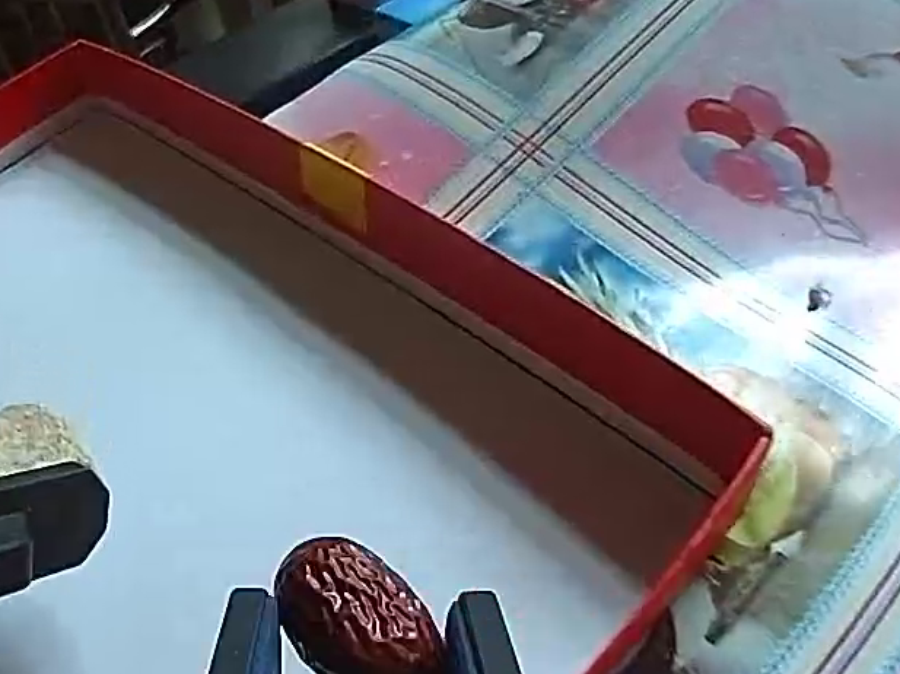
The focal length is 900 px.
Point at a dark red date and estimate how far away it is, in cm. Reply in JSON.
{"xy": [358, 629], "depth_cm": 11.6}
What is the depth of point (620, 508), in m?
0.179
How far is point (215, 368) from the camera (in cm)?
22.1
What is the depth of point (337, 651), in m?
0.116
